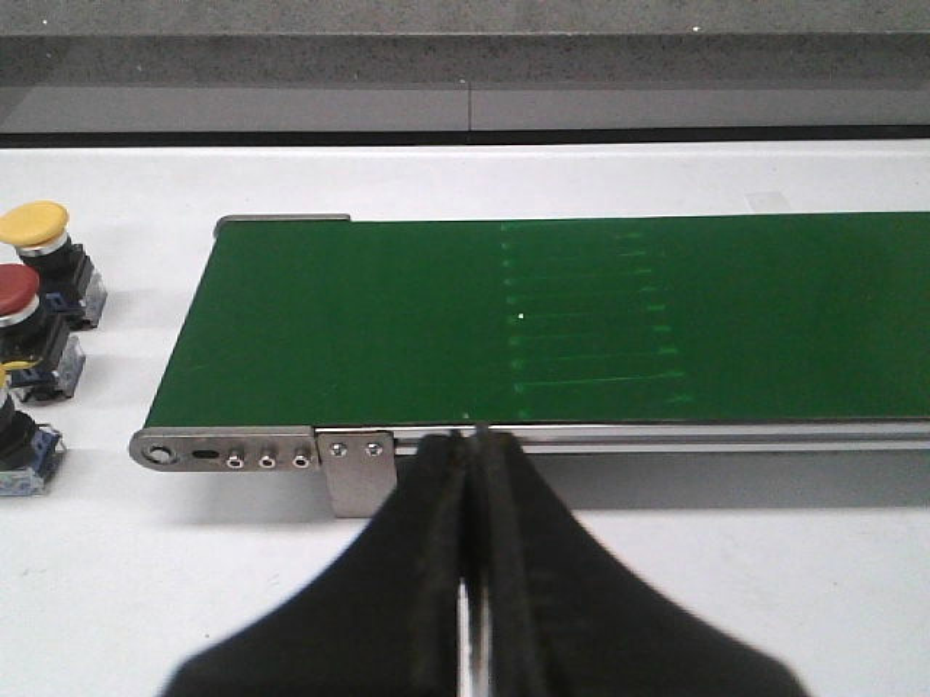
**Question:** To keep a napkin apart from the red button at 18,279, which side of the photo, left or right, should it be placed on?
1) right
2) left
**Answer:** 1

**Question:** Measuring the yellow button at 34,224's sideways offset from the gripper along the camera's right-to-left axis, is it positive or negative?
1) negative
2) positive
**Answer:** 2

